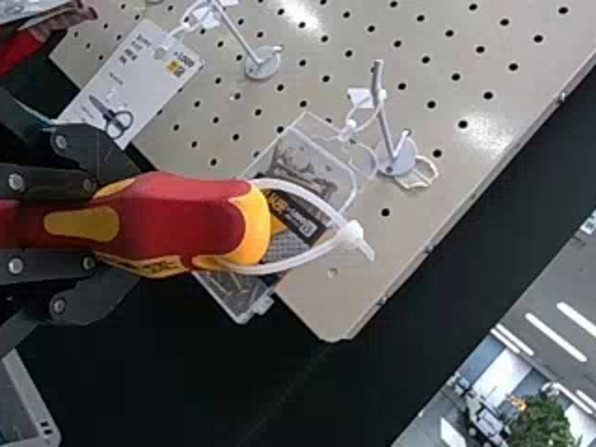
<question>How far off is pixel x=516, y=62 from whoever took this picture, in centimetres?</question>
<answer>About 29 cm</answer>
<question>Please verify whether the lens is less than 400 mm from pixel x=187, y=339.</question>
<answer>Yes</answer>
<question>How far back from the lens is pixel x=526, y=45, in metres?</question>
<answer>About 0.29 m</answer>
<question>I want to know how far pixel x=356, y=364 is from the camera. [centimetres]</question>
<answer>About 30 cm</answer>
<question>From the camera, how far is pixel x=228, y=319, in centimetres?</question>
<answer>About 33 cm</answer>
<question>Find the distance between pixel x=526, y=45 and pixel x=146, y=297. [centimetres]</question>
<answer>About 37 cm</answer>
